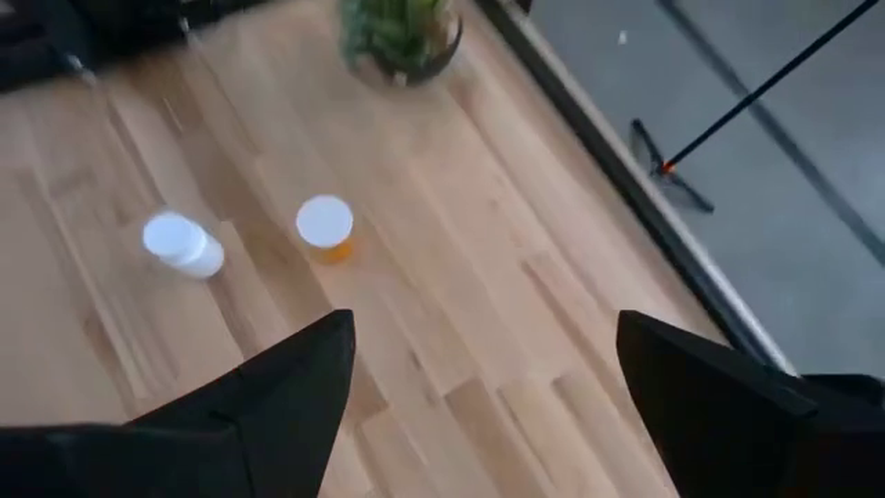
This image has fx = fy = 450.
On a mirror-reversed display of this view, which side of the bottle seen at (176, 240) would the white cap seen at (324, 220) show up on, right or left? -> Left.
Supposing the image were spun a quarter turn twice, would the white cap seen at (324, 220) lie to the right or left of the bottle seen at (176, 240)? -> Left.
